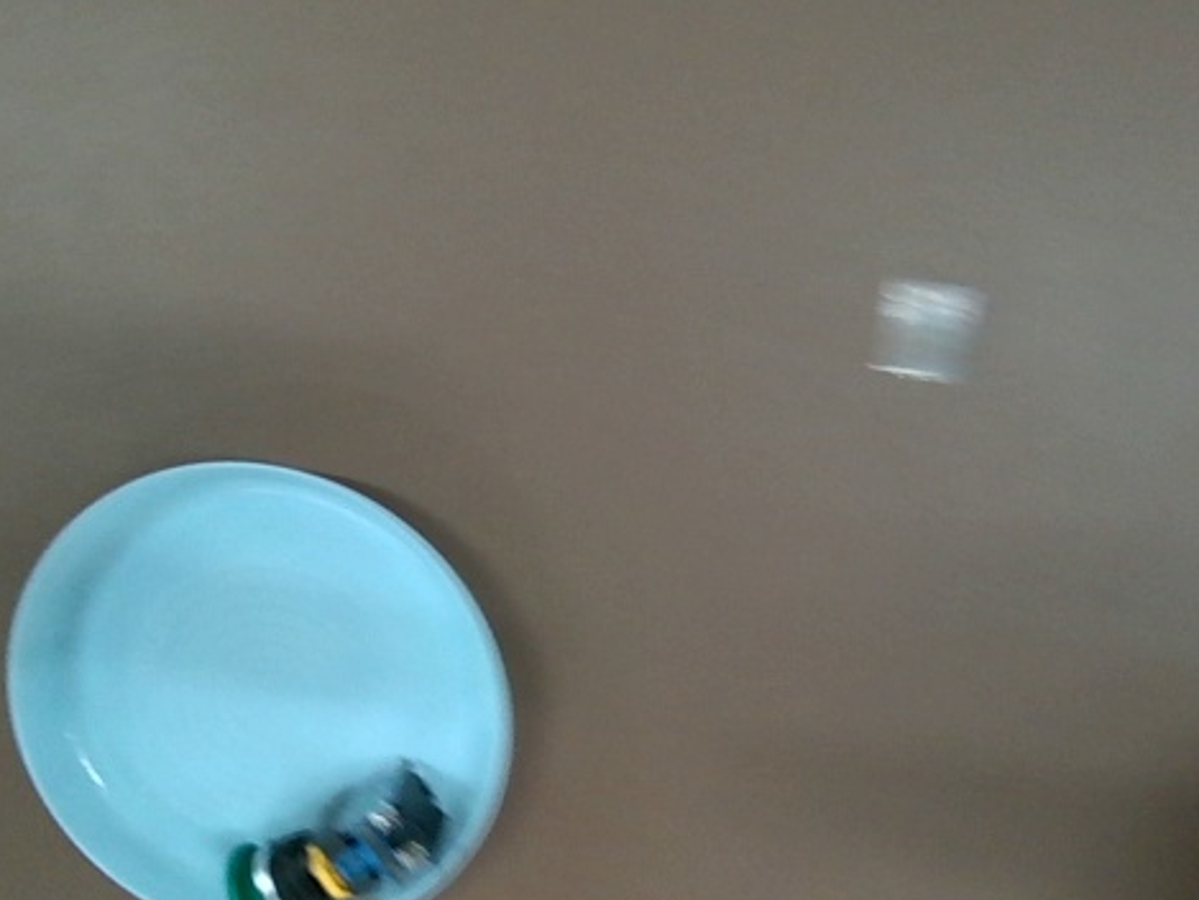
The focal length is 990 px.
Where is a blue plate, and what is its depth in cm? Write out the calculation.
Location: (244, 640)
Endpoints: (16, 730), (496, 652)
Span in pixels = √((496 - 16)² + (730 - 652)²) = 486 px
Physical span ≈ 18.5 cm
Distance = focal length · physical span / span in pixels = 990 · 18.5 / 486 = 37.7 cm
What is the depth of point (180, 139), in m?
0.327
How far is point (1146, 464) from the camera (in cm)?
32.9
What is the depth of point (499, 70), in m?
0.314
